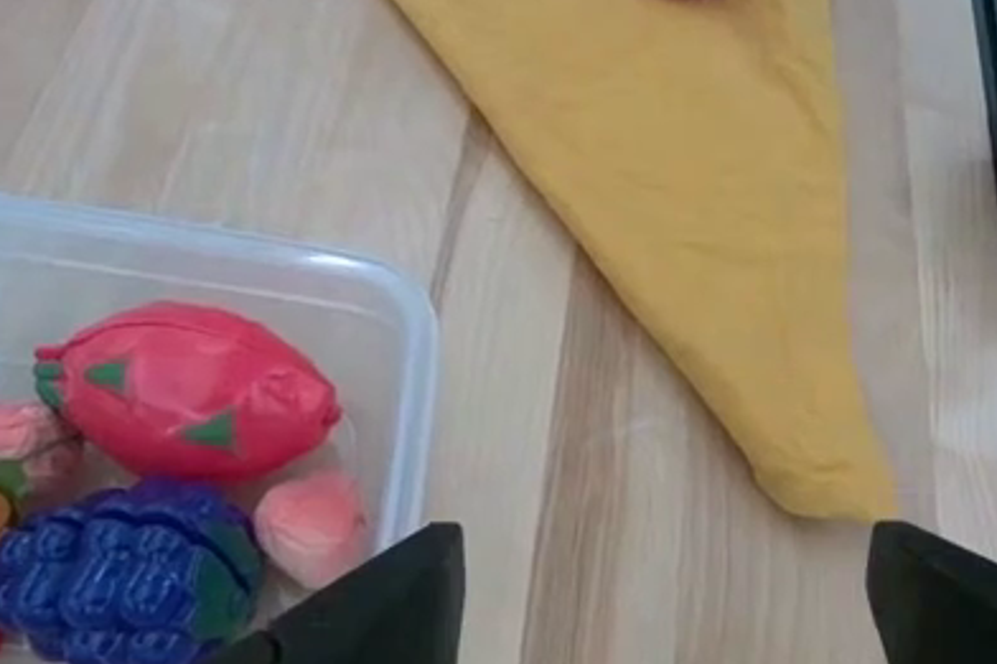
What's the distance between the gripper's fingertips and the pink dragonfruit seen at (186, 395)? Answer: ~14.4 cm
